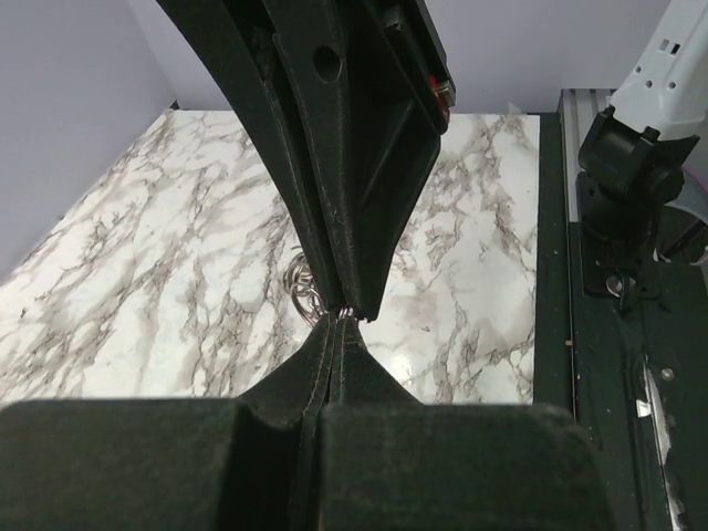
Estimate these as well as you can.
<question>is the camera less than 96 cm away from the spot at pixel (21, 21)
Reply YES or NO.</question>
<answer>YES</answer>
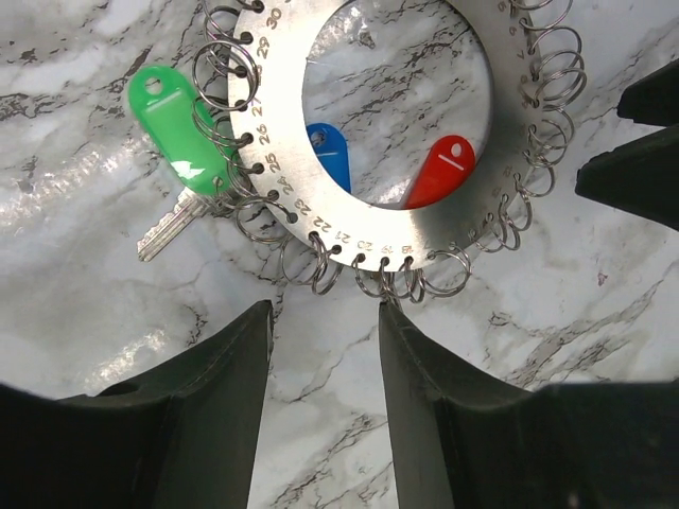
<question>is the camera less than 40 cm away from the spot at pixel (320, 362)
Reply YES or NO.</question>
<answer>YES</answer>
